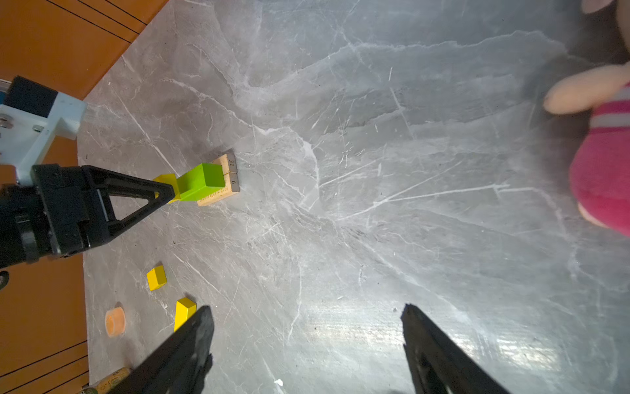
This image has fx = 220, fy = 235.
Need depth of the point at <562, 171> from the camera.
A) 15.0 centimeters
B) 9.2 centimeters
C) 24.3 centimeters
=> A
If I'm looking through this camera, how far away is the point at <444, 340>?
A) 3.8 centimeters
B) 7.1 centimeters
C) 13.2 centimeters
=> B
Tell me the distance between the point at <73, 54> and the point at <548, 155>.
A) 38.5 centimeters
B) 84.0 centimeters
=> B
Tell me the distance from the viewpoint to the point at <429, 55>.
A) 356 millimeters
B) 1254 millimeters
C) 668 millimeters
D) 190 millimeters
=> D
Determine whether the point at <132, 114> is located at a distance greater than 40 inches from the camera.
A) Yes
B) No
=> B
